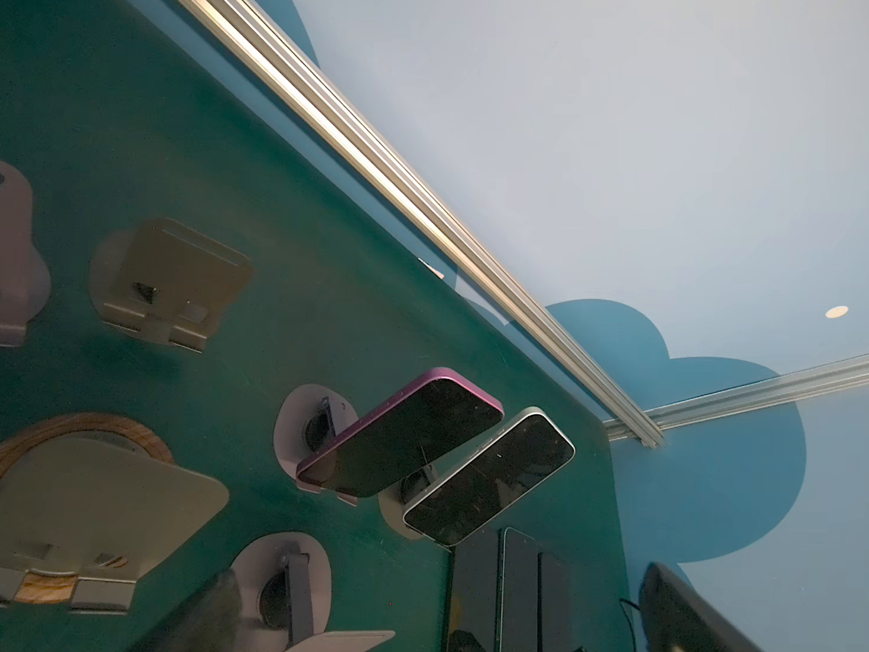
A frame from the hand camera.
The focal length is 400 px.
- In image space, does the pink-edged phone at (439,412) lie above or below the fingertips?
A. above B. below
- A. above
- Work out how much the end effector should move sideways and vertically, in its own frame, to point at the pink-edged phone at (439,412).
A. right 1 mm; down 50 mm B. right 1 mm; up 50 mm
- A. right 1 mm; down 50 mm
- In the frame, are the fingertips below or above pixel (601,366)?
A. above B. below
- B. below
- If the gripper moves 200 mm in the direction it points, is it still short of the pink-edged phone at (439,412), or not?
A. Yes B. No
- B. No
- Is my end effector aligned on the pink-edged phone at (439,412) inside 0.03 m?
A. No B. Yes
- A. No
